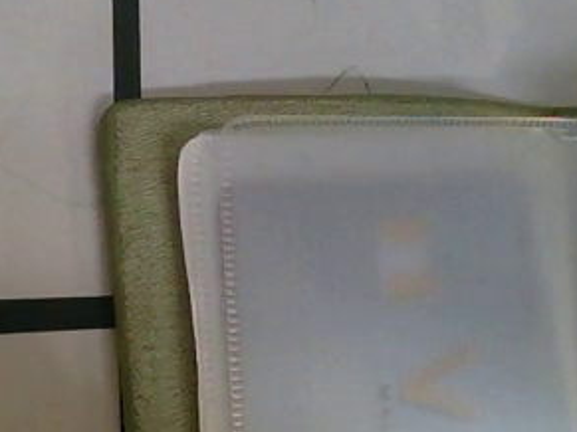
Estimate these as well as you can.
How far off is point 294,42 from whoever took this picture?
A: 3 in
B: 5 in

B

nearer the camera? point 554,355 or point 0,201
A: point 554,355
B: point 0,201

B

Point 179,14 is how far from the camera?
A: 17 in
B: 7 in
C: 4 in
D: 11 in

C

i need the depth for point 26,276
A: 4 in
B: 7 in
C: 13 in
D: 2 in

A

